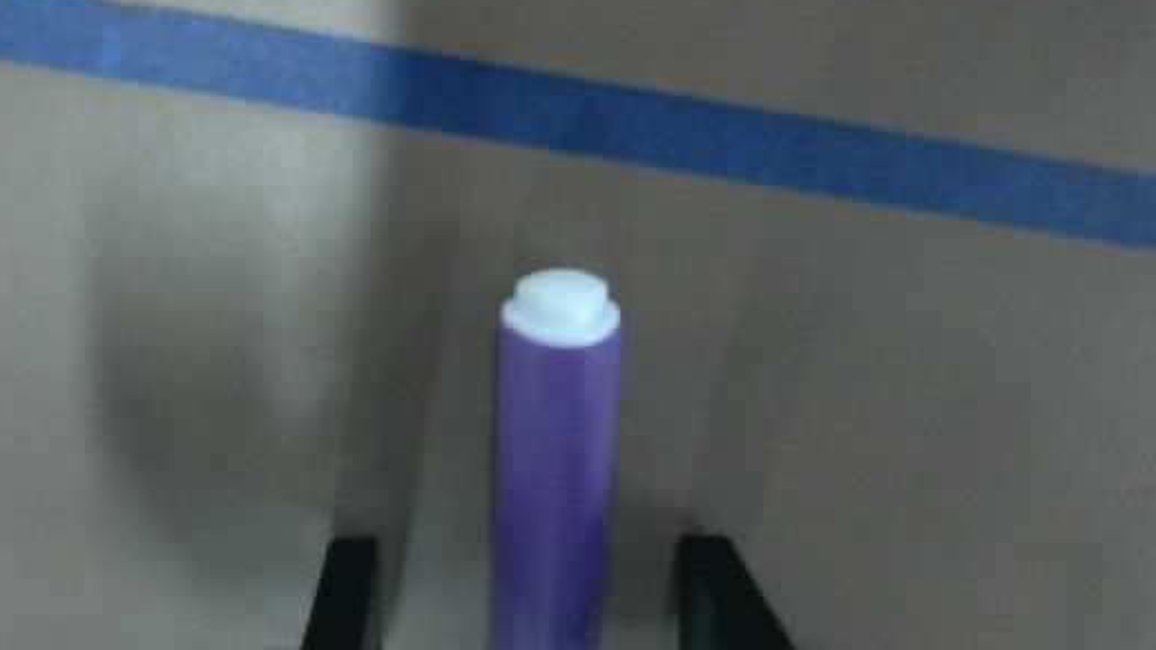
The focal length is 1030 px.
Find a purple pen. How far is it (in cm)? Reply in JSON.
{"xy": [559, 354], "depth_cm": 13.4}
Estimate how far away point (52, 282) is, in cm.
13.7
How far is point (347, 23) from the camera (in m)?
0.129
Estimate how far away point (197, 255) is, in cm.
13.7
